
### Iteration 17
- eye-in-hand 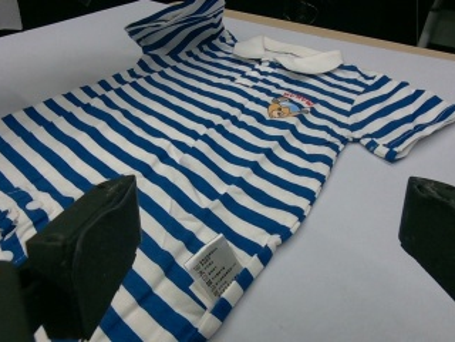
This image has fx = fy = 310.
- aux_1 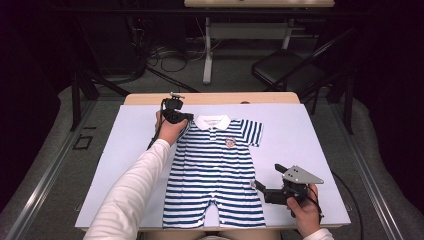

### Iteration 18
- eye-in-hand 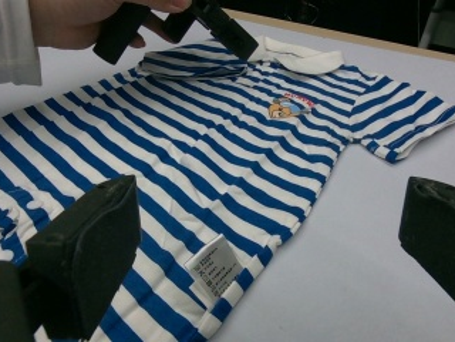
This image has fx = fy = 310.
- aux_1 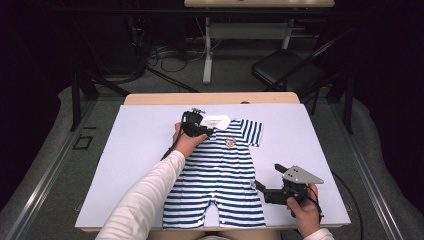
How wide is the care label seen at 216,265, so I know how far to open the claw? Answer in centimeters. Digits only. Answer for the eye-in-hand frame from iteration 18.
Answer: 2.6
